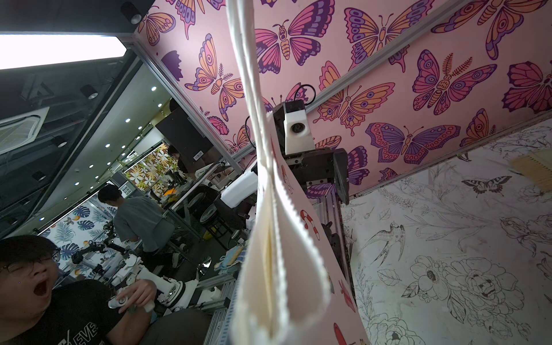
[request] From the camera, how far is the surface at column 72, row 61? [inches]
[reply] 18.8 inches
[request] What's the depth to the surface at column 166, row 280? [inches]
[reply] 38.1 inches
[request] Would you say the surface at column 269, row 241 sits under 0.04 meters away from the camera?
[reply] no
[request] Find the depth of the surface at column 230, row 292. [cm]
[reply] 83.2 centimeters
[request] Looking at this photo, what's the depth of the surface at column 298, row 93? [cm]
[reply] 69.3 centimeters
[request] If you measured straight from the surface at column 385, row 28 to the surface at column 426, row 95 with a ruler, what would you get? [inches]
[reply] 9.5 inches
